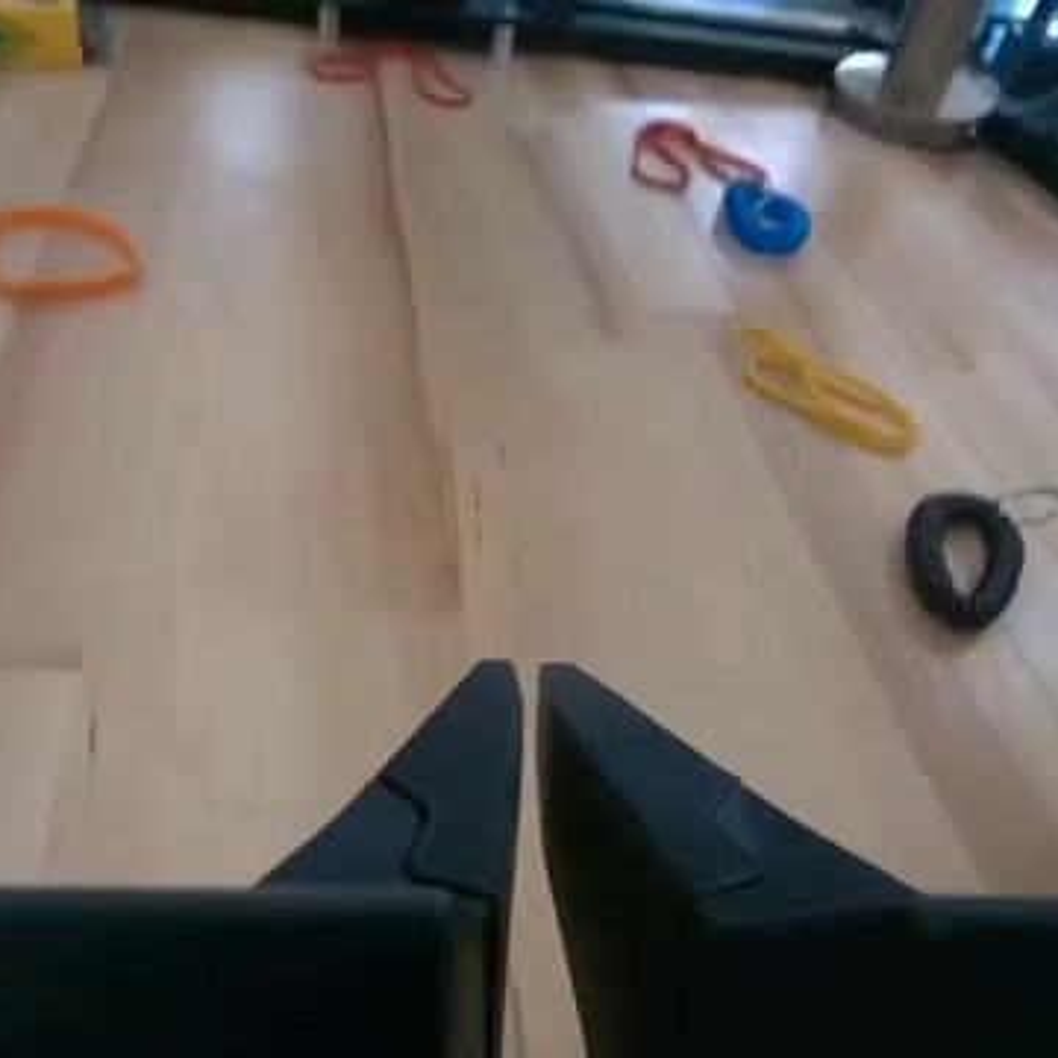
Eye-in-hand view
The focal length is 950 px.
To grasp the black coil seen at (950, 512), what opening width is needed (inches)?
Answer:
1.4
